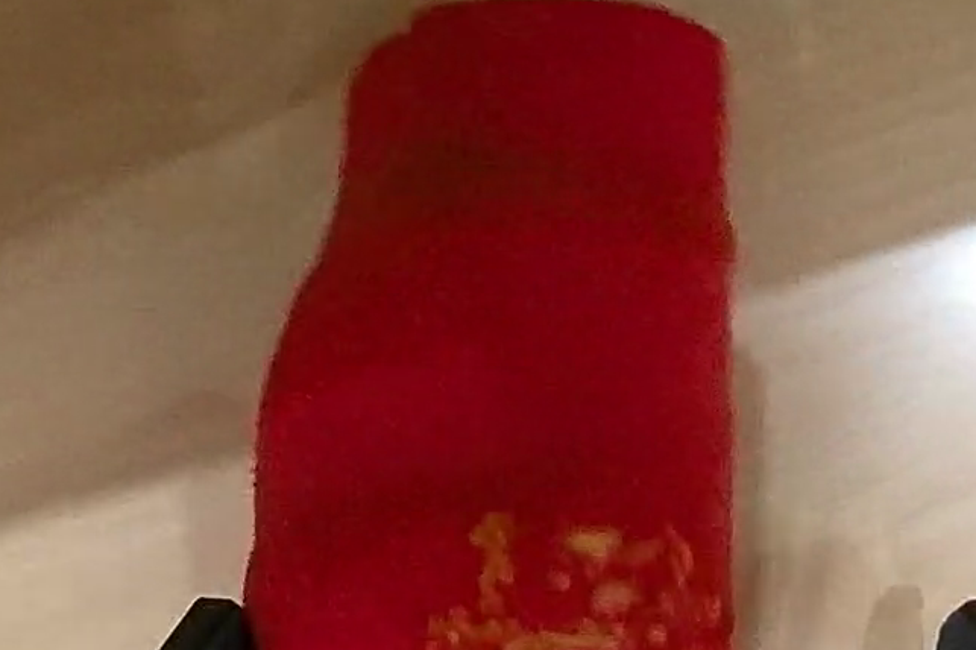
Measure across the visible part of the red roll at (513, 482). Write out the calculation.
Physical span ~ 6.1 cm
Opposite edges: (257, 460), (732, 501)
Span in pixels = sqrt((732 - 257)**2 + (501 - 460)**2) = 477 px
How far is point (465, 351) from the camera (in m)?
0.108
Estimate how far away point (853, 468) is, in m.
0.143
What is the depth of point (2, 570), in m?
0.164
